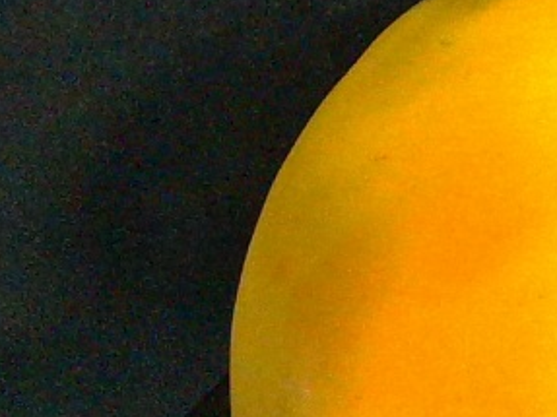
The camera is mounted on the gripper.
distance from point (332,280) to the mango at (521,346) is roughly 1.8 cm
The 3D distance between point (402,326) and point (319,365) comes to 0.9 cm.
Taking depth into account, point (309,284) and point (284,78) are 6.5 cm apart.
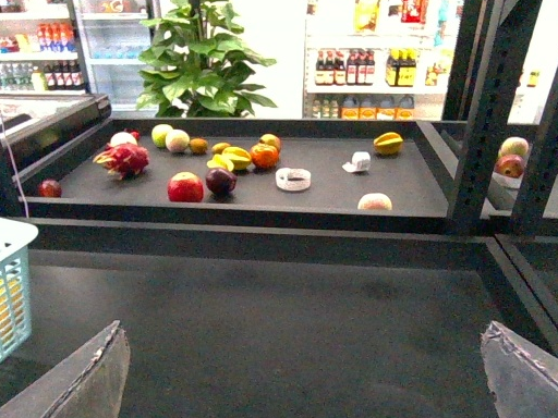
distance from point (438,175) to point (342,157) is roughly 31.0 cm
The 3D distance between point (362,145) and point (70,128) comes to 96.3 cm.
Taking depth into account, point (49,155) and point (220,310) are 81.2 cm apart.
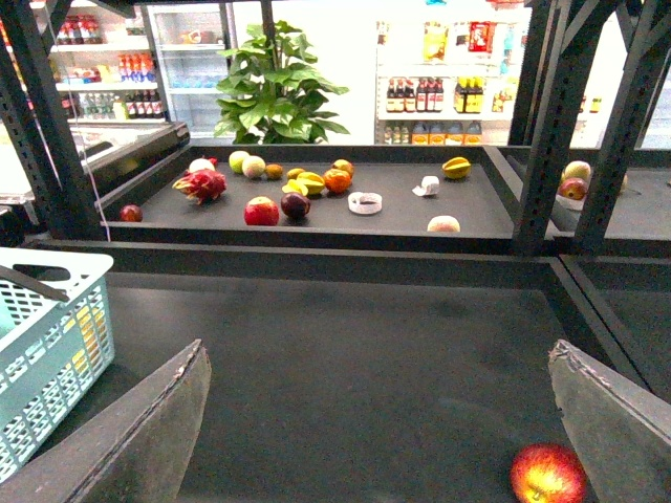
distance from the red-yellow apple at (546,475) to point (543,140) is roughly 56.8 cm
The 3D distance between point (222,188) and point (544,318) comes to 97.7 cm.
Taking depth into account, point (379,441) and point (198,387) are 54.7 cm apart.
